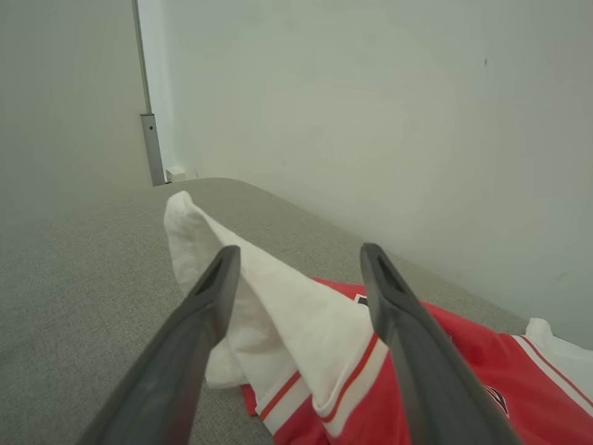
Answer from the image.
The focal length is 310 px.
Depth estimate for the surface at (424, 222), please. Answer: ~512 millimeters
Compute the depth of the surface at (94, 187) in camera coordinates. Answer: ~985 millimeters
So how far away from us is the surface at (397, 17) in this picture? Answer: ~481 millimeters
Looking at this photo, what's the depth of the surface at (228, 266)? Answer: ~99 millimeters
